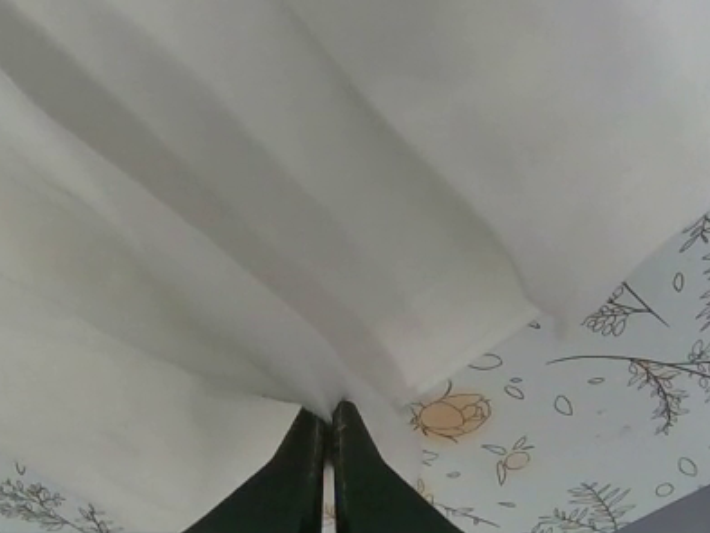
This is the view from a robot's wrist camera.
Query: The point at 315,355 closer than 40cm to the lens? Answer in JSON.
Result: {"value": true}
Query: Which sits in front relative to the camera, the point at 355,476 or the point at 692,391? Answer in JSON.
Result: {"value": "point at 355,476"}
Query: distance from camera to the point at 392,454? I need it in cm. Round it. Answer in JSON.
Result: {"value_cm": 20}
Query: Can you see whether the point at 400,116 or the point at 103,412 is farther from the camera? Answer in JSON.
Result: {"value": "point at 103,412"}
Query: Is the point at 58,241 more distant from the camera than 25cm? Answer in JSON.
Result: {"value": false}
